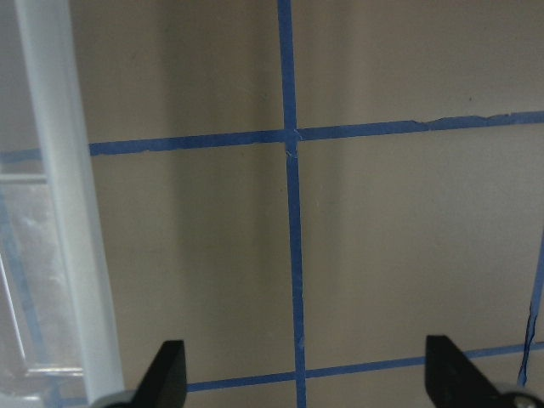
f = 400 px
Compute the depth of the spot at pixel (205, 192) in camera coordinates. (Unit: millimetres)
That's 331 mm.
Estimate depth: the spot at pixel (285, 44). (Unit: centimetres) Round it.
The depth is 30 cm.
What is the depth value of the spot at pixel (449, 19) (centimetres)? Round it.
The spot at pixel (449, 19) sits about 30 cm away.
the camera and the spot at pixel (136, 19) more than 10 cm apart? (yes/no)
yes
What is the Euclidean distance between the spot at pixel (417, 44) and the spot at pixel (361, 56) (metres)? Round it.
About 0.05 m, straight-line.
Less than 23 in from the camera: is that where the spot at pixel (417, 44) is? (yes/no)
yes
